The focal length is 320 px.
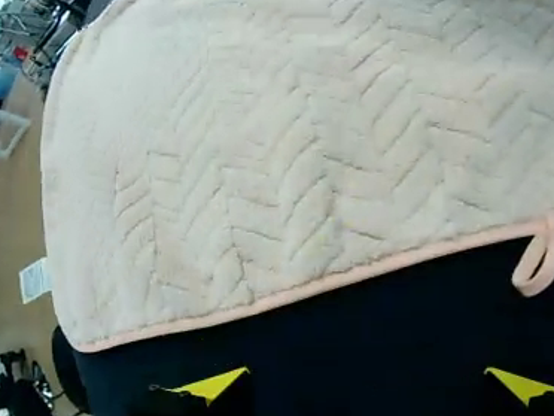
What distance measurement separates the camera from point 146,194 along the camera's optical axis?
18.0cm

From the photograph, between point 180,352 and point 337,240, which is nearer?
point 337,240

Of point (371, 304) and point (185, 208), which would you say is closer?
point (371, 304)

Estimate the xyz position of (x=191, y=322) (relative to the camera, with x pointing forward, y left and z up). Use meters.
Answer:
(0.154, 0.047, -0.057)

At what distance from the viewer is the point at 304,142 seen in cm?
14.6

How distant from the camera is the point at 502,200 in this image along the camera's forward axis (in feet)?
0.358

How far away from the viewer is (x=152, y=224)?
174 millimetres

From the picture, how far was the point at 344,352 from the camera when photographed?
0.408ft

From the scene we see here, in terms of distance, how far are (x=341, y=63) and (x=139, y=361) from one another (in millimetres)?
203

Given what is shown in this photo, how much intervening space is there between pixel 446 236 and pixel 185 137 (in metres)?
0.146

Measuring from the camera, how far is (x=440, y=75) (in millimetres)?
128

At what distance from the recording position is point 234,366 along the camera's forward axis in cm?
14.3

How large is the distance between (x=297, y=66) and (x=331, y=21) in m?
0.035

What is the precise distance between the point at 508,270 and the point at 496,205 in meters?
0.029

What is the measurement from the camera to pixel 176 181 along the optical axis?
6.77 inches

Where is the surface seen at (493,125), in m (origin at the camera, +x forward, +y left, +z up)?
(0.115, -0.094, 0.041)

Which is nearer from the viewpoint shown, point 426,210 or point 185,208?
point 426,210

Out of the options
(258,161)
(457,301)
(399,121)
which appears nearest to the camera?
(457,301)

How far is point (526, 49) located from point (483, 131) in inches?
2.50

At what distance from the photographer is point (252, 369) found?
0.139 m

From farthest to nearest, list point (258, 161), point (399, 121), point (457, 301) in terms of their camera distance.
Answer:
point (258, 161), point (399, 121), point (457, 301)

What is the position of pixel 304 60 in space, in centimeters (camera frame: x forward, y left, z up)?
(15.5, -1.0, 7.9)

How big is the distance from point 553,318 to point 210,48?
24.0 cm
